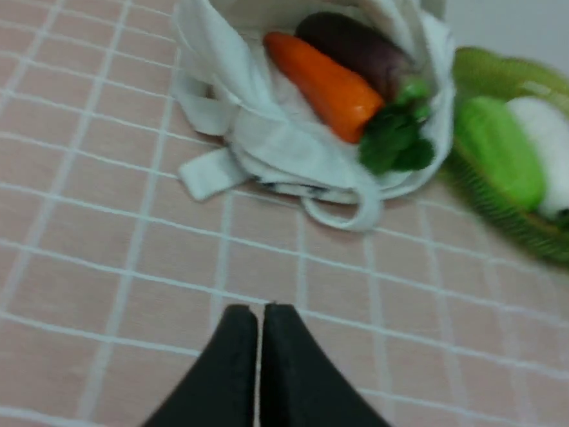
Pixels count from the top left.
Considering only the image's vertical axis, the way the bag at column 220, row 50 lies from the white vegetable is up.
Pushing the white vegetable to the bag at column 220, row 50 moves it, in depth from the camera, closer
In the photo, the bag at column 220, row 50 appears, relative to the orange carrot, more to the left.
